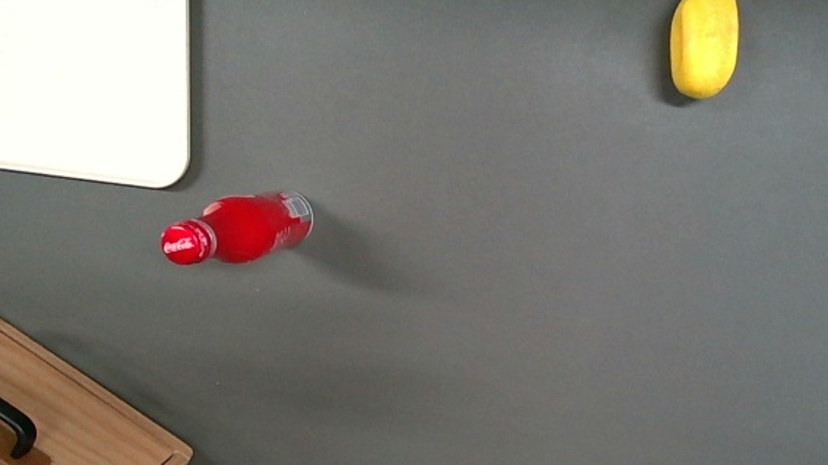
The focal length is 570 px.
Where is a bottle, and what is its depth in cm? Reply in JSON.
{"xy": [239, 228], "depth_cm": 40.3}
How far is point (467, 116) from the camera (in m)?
0.498
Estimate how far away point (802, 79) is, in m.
0.474
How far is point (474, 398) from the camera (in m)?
0.565
